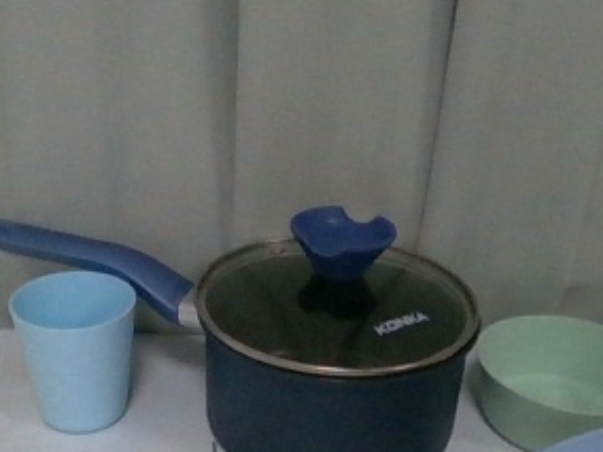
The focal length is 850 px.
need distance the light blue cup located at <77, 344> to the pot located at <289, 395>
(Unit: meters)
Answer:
roughly 0.130 m
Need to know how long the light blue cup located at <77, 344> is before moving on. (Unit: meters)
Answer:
Roughly 0.102 m.
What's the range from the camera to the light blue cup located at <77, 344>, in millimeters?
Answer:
Its depth is about 497 mm.
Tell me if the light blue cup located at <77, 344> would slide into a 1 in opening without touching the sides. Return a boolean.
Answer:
false
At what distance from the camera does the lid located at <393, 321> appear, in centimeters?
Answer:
Approximately 48.1 cm.
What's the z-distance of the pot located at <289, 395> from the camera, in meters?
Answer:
It's roughly 0.462 m from the lens.
